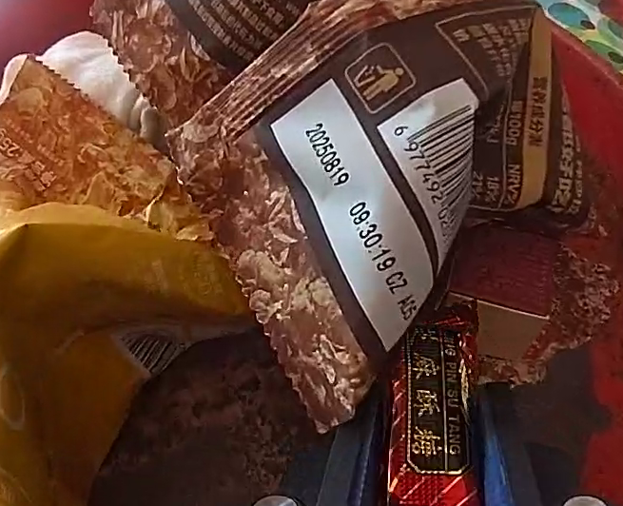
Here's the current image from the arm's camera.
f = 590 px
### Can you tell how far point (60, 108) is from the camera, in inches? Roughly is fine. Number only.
6

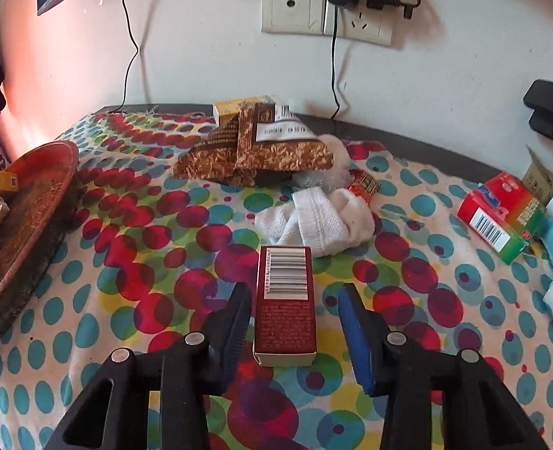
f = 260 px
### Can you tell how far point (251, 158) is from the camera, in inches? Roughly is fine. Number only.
7

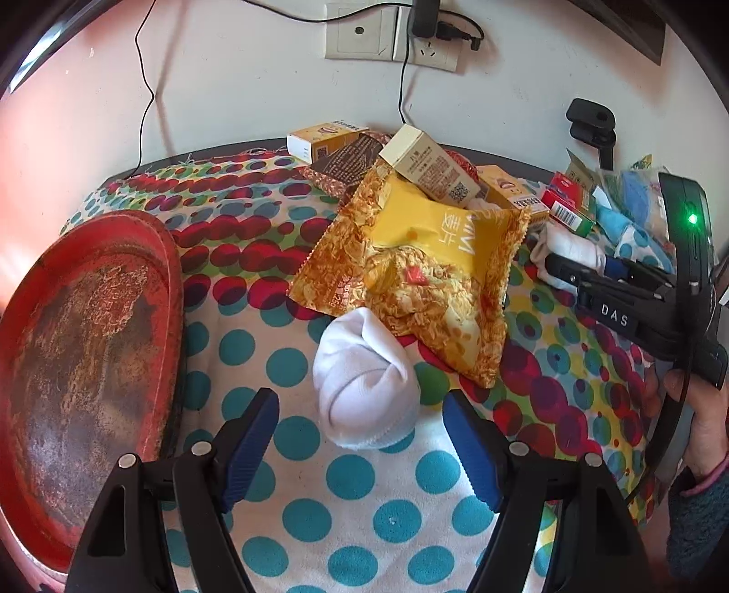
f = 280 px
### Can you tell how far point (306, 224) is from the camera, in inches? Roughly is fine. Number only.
8

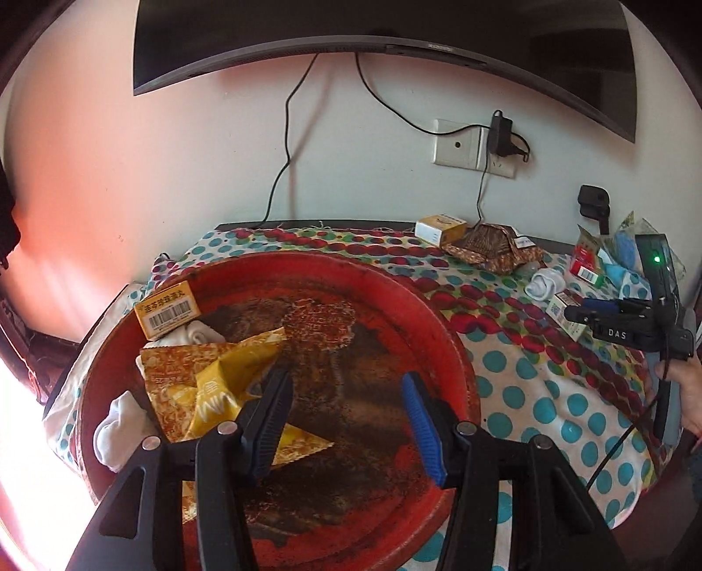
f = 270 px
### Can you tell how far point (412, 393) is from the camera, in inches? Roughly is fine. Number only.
4

